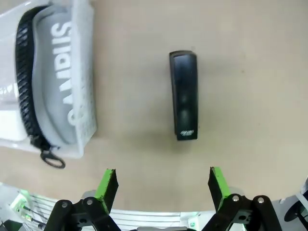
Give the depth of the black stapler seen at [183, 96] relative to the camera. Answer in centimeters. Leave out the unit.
20.1
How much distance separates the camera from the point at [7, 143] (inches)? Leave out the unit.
8.5
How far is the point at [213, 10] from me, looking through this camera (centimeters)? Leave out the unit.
20.8
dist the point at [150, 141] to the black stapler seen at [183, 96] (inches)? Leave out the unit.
4.0
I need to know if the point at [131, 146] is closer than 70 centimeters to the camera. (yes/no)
yes
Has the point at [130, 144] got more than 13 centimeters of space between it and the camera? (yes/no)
yes
